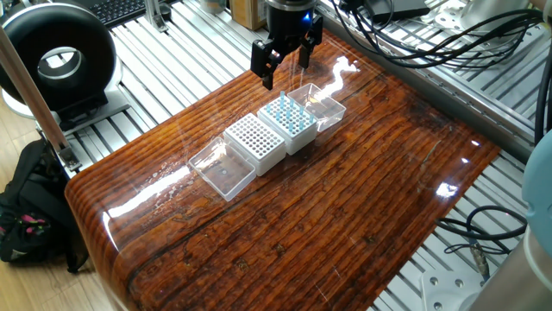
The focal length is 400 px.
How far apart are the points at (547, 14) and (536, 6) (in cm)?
1.3
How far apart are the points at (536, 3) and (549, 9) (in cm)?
1.4
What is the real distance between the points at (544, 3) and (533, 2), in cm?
1.4
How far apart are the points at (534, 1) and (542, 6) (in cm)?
1.0
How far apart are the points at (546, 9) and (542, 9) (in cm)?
0.7
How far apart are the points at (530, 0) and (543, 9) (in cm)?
1.6
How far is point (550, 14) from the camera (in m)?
0.357
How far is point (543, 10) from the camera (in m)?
0.363
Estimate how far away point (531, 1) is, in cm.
36.7
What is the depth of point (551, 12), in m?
0.354
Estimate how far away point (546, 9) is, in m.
0.357
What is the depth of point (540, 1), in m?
0.356
